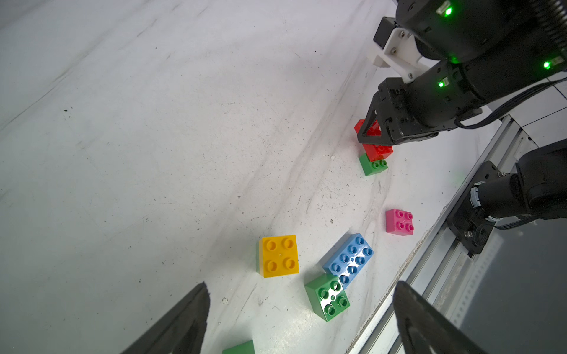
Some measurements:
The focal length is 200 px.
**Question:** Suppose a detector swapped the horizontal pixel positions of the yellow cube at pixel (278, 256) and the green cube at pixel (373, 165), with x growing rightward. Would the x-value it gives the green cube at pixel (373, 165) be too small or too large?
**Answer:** Too small.

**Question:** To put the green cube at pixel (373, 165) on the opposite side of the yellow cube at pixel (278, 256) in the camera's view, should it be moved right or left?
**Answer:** Left.

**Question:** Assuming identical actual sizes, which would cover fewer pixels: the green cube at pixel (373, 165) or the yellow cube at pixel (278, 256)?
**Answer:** The green cube.

